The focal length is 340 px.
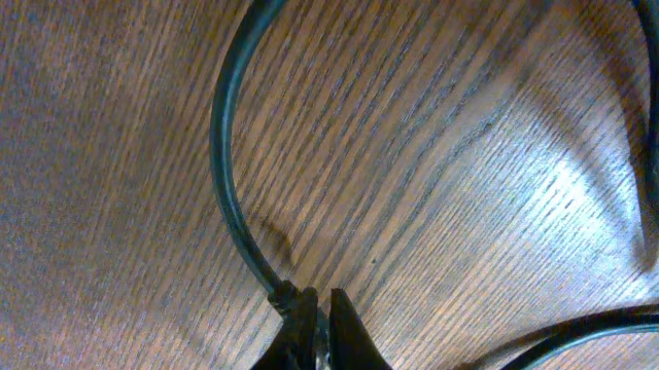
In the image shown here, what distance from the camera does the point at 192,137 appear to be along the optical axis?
0.10 metres

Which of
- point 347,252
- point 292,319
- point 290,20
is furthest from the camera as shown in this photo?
point 347,252

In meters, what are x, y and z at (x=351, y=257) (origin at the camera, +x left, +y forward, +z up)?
(-0.009, 0.115, -0.025)

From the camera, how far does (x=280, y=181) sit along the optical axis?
107mm

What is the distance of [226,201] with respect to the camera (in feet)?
0.34

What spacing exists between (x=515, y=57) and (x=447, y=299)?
0.08 m

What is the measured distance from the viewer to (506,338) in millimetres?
125

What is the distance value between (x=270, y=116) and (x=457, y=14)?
60 millimetres

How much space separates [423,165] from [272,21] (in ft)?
0.20

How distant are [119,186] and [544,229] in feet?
0.46

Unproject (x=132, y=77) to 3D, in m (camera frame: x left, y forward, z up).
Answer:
(0.057, 0.098, 0.032)

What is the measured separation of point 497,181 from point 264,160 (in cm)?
7.4

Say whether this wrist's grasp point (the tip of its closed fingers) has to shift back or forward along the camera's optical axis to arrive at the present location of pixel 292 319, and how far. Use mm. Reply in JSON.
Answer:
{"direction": "back", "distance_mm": 22}

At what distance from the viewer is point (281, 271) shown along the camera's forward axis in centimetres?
11.7

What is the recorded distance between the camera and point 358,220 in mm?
111

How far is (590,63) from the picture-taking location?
95mm

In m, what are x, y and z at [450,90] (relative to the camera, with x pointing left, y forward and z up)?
(-0.036, 0.098, 0.027)

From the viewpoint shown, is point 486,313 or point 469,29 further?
point 486,313

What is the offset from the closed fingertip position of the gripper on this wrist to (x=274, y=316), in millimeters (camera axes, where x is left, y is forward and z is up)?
(19, 28, -14)

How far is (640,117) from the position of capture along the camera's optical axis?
3.89 inches

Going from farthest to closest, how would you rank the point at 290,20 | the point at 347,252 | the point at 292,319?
the point at 347,252, the point at 290,20, the point at 292,319

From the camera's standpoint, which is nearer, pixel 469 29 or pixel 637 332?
pixel 469 29

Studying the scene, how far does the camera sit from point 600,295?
0.12 meters

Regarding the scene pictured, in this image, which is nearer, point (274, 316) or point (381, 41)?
point (381, 41)

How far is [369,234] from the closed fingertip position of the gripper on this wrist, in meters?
0.03

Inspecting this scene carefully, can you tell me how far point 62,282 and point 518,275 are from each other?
6.43 inches

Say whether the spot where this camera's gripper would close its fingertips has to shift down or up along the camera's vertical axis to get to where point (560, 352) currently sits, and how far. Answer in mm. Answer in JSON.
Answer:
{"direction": "down", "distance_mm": 28}
